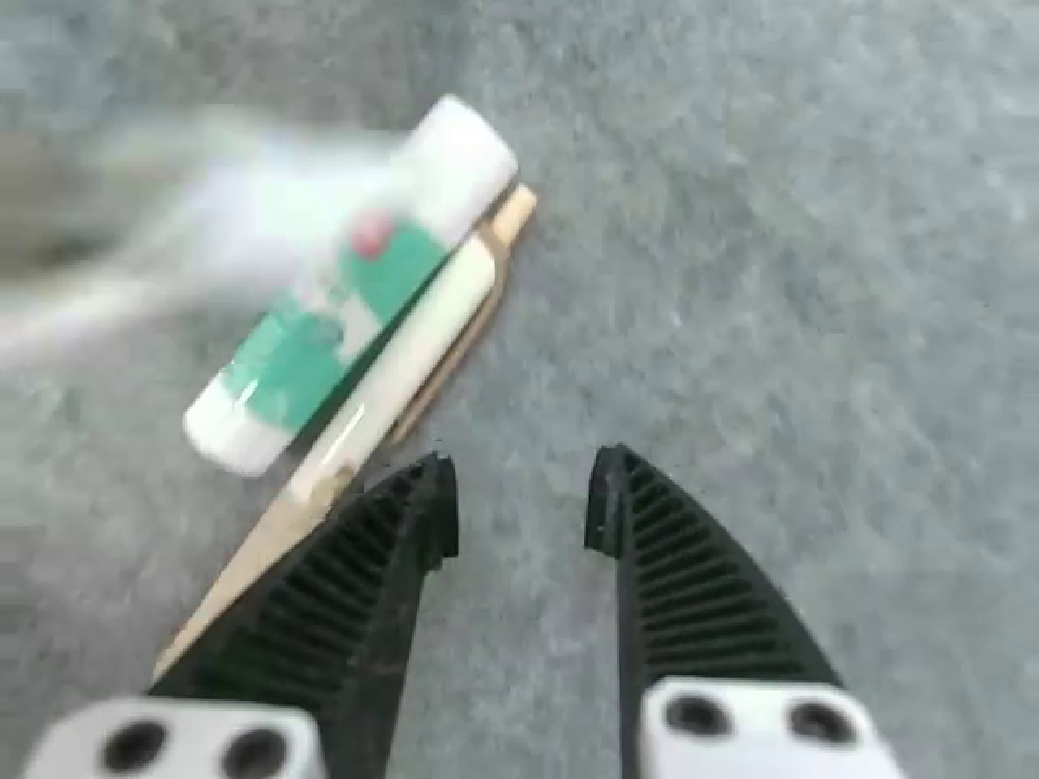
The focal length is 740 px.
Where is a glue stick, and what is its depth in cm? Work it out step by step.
Position in the image: (315, 333)
Opposite edges: (211, 459), (487, 125)
Span in pixels = √((487 − 211)² + (459 − 125)²) = 433 px
Real span ≈ 8.6 cm
Depth = focal length × real span ÷ span in pixels = 740 × 8.6 ÷ 433 = 14.7 cm
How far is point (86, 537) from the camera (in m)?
0.16
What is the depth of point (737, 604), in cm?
9.5
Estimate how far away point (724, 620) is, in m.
0.09
